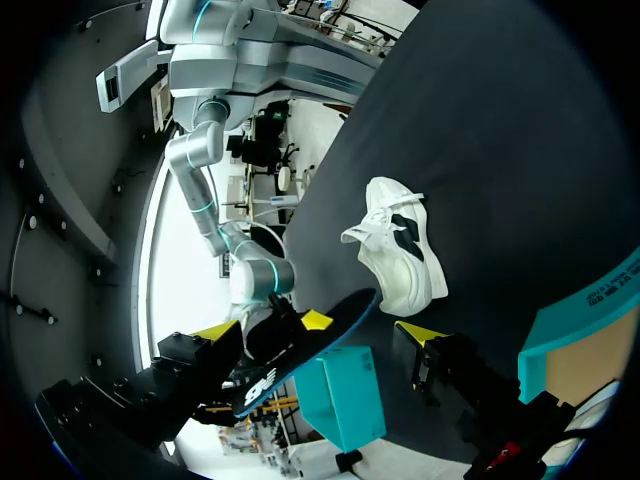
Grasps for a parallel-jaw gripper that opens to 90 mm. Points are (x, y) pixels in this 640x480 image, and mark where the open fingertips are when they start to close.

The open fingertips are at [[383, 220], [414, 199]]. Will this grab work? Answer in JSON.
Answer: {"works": false, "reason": "finger_hits_object"}

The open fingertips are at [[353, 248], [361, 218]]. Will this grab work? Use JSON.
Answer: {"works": true}

